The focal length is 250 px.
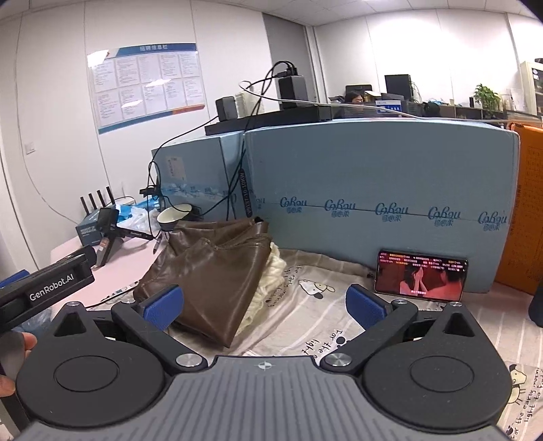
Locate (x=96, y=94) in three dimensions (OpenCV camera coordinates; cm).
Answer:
(-137.0, -107.8, 152.7)

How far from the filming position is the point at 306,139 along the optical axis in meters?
0.38

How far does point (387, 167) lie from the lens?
32.7cm

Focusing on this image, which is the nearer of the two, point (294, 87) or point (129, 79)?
point (294, 87)

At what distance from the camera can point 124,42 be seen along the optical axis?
1526 mm

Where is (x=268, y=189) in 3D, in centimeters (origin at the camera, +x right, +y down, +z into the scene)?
(0.8, -6.8, 45.7)

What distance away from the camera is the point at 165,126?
6.753ft

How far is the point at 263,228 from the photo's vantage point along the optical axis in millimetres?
438

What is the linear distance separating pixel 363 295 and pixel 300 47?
4071mm

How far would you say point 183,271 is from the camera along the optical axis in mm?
405

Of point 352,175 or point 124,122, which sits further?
point 124,122

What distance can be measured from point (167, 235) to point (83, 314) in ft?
2.10

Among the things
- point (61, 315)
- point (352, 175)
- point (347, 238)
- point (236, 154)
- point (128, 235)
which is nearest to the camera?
point (61, 315)

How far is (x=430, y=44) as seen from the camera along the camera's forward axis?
2149mm

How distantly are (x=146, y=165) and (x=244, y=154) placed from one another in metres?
1.85

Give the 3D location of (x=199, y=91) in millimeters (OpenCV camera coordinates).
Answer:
(-647, -1354, 2217)

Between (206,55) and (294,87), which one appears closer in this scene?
(294,87)

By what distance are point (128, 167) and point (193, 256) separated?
6.152 ft

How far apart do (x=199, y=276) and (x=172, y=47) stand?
2455mm

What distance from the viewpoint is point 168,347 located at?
61mm

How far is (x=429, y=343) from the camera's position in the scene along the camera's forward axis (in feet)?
0.18

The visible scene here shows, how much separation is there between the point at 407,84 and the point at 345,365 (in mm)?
3528

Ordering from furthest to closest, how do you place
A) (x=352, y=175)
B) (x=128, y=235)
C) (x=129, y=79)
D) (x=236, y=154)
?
(x=129, y=79) → (x=128, y=235) → (x=236, y=154) → (x=352, y=175)
